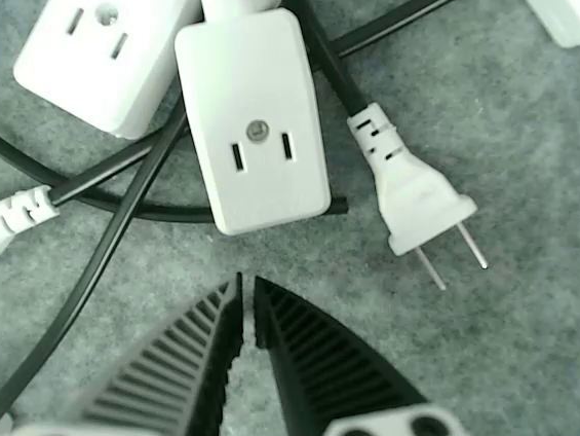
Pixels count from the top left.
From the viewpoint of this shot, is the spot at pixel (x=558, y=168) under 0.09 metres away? No
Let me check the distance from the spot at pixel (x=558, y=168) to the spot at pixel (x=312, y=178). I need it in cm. 7.0 centimetres
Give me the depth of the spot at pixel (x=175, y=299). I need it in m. 0.143 metres
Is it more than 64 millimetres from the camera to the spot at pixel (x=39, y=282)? Yes
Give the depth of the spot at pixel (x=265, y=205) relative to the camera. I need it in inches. 4.4 inches
